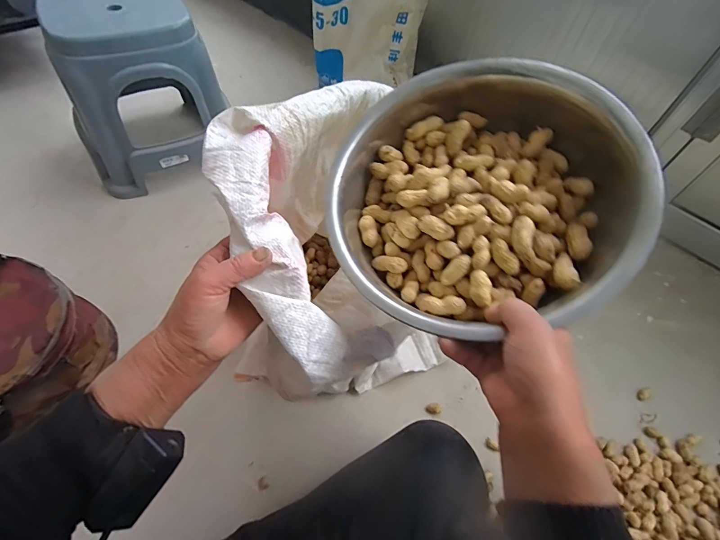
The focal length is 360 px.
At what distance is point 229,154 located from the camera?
297 mm

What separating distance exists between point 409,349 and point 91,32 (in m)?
0.812

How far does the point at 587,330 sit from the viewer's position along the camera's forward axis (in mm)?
747

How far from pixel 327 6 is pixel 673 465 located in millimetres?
1133

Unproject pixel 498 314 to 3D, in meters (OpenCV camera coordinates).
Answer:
(0.103, 0.033, 0.266)

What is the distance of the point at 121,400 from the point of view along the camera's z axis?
0.254 m

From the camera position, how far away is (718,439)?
0.629 metres

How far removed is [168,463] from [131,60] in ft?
2.407

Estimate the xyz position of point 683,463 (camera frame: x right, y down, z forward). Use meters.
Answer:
(0.540, 0.323, 0.593)

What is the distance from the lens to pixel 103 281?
0.700 m

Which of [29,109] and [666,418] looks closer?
[666,418]

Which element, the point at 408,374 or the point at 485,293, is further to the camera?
the point at 408,374

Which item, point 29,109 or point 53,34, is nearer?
point 53,34

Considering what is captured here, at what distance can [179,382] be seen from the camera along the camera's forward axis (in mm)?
279

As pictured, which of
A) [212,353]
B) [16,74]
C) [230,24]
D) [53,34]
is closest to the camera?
[212,353]

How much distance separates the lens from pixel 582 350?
71.6 cm

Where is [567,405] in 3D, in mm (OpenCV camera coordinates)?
(120, 78, 205)

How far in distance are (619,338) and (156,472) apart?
2.791 feet

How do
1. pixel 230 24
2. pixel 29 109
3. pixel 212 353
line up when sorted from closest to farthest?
pixel 212 353, pixel 29 109, pixel 230 24

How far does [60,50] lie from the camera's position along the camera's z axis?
63.4cm

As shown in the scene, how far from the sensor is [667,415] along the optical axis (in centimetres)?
64.8

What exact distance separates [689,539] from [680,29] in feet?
3.128

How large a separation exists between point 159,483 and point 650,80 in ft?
3.764
